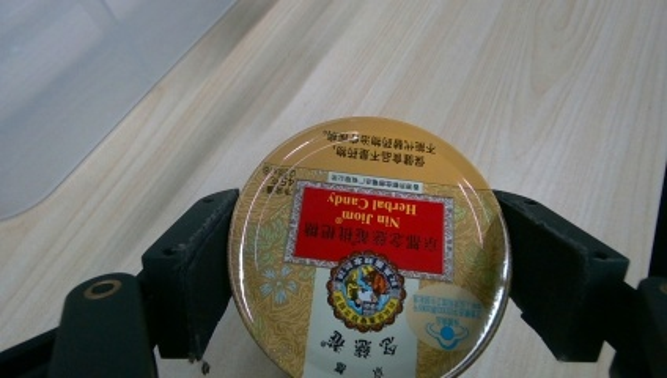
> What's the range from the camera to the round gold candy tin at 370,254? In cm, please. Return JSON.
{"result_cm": 7.6}
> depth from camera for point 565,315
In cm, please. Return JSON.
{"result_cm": 6.9}
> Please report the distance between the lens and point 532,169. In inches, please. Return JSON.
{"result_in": 6.5}
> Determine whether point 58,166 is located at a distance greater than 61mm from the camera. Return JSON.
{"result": true}
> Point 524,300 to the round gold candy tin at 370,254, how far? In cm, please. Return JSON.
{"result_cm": 4.0}
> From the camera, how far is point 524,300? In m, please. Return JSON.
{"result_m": 0.082}
